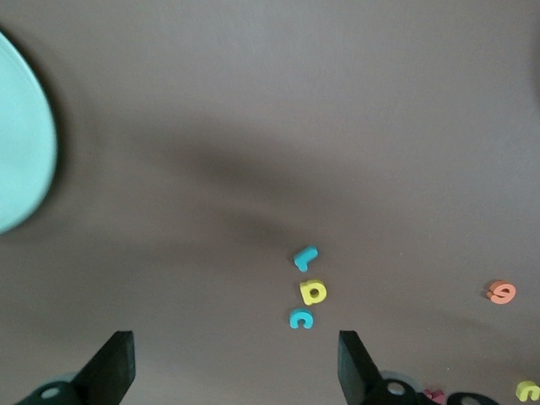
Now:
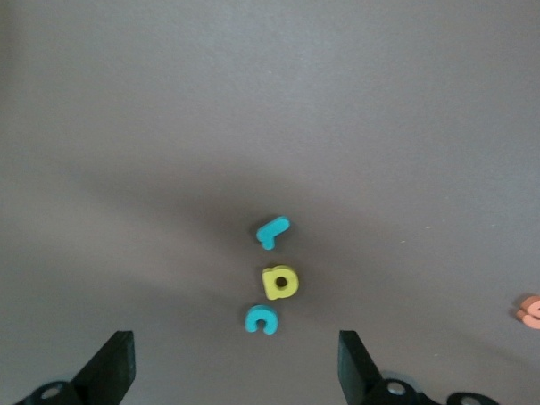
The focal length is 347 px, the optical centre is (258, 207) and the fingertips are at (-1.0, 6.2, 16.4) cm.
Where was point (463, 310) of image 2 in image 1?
[447, 296]
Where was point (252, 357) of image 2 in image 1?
[295, 345]
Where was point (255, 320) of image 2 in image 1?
[296, 320]
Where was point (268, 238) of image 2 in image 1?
[302, 263]
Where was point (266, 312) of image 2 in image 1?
[304, 314]
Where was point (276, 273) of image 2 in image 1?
[310, 286]
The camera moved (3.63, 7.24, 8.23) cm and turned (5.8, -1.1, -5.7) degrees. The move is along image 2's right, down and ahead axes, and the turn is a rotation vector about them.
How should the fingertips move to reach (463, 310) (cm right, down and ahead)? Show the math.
Match in image 1: (447, 296)
Lens distortion: small
With the camera's turn undone = (447, 296) rotated by (-5.8, 1.1, 5.7) degrees = (451, 356)
Disparity in y = 356 - 310 = 46 px
Pixels from centre = 356 - 207 = 149 px
Depth = (focal length · move down - pixels from centre · move ahead) / disparity = (347 · 7.24 - 149 · 8.23) / 46 = (2512.28 - 1226.27) / 46 = 1286.01 / 46 = 28.0 cm
Right of the camera ≈ 16.7 cm
Down from the camera ≈ 8.5 cm
From the fingertips = (right, down, depth) - fingertips = (16.7, 8.5, 28.0) - (-1.0, 6.2, 16.4) = (17.7, 2.3, 11.6) cm
Would closing now pinch that exact spot? no
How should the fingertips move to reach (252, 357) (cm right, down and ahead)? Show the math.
Match in image 1: (295, 345)
Lens distortion: small
With the camera's turn undone = (295, 345) rotated by (-5.8, 1.1, 5.7) degrees = (287, 391)
Disparity in x = 287 - 252 = 35 px
Pixels from centre = 287 - 258 = 29 px
Depth = (focal length · move right - pixels from centre · move ahead) / disparity = (347 · 3.63 - 29 · 8.23) / 35 = (1259.61 - 238.67) / 35 = 1020.94 / 35 = 29.2 cm
Right of the camera ≈ -0.6 cm
Down from the camera ≈ 12.7 cm
From the fingertips = (right, down, depth) - fingertips = (-0.6, 12.7, 29.2) - (-1.0, 6.2, 16.4) = (0.4, 6.5, 12.8) cm
Would closing now pinch that exact spot? no
